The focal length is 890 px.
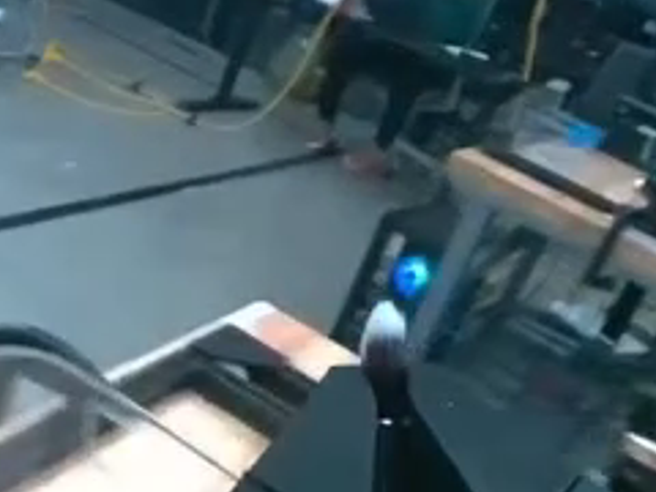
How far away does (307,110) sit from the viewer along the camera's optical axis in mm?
4492

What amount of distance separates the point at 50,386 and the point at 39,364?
1.6 centimetres

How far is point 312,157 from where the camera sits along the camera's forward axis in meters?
4.59

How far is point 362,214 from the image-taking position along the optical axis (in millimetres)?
4010

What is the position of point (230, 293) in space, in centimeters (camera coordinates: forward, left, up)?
(282.4, 31.1, -15.3)

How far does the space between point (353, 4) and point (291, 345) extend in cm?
368.7

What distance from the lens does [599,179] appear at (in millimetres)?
2100

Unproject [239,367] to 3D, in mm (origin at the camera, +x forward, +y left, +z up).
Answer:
(671, 68, -92)

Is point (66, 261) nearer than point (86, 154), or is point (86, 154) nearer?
point (66, 261)

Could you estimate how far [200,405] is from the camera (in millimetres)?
627

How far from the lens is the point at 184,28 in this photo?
478.0 centimetres

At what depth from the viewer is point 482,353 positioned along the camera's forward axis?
2550 mm

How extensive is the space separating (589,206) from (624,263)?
19.8cm

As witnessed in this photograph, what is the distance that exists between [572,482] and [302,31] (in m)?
4.49

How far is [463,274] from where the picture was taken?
1.84 m

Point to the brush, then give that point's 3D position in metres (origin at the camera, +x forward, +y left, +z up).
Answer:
(392, 405), at (0.095, -0.007, -0.017)
